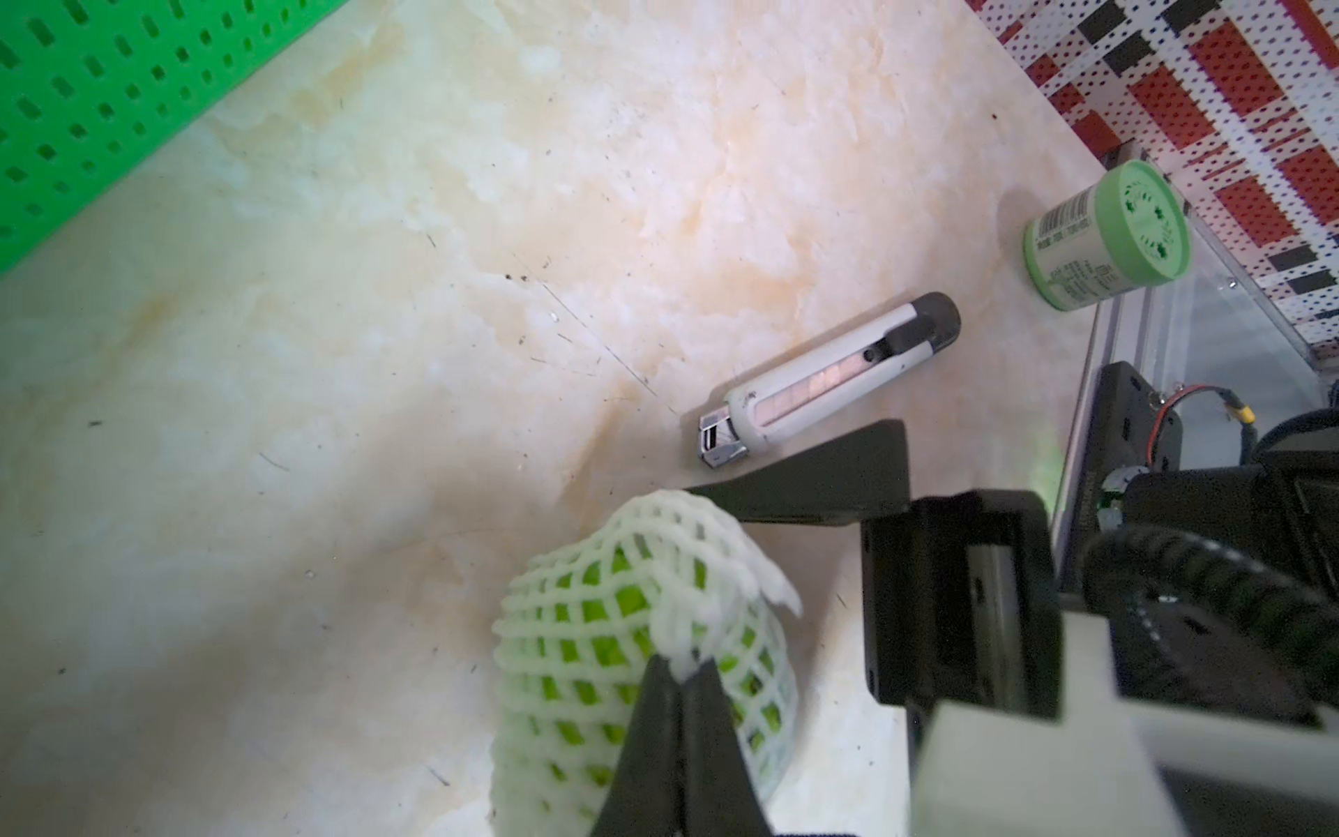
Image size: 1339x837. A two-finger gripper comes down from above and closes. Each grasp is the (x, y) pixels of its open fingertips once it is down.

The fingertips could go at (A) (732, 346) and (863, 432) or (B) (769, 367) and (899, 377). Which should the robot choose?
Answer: A

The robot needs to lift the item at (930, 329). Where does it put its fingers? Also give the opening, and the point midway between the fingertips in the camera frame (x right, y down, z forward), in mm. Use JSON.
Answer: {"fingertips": [[814, 321], [859, 424]], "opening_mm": 49, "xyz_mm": [74, -18, 218]}

